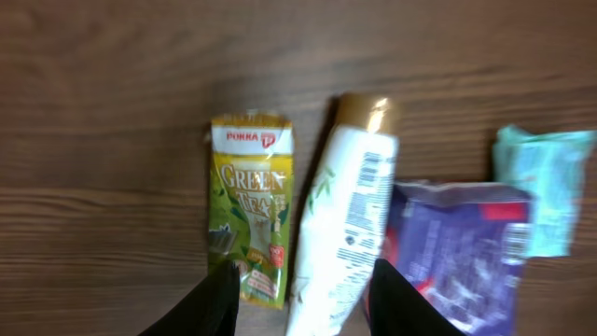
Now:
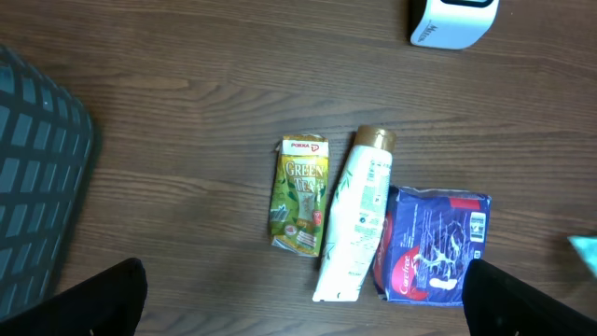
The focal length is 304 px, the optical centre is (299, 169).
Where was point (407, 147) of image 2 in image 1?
[413, 117]
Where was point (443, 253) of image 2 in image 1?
[468, 286]
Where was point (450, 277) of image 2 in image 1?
[475, 317]
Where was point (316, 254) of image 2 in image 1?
[279, 306]
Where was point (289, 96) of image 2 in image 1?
[225, 40]
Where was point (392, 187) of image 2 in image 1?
[395, 191]
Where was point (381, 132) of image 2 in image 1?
[381, 105]
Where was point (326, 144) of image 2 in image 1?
[287, 131]
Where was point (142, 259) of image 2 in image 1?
[11, 317]
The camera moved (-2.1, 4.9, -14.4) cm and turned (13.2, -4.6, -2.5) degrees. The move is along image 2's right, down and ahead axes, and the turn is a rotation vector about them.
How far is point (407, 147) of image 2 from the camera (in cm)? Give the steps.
In image 1: (413, 117)
Lens distortion: small
With the camera's turn undone = (413, 117) rotated by (-13.2, 4.6, 2.5) degrees = (441, 193)
Shift in y = 193 - 147 = 46 px
Pixels from centre = 193 - 169 = 24 px
Depth = (focal length * move down - pixels from centre * move ahead) / shift = (304 * 4.9 - 24 * (-14.4)) / 46 = (1489.6 - (-345.6)) / 46 = 1835.2 / 46 = 39.9 cm
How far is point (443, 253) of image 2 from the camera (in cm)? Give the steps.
In image 1: (468, 286)
Lens distortion: small
With the camera's turn undone = (468, 286) rotated by (-13.2, 4.6, 2.5) degrees = (520, 395)
Shift in y = 395 - 253 = 142 px
Pixels from centre = 395 - 169 = 226 px
Depth = (focal length * move down - pixels from centre * move ahead) / shift = (304 * 4.9 - 226 * (-14.4)) / 142 = (1489.6 - (-3254.4)) / 142 = 4744 / 142 = 33.4 cm
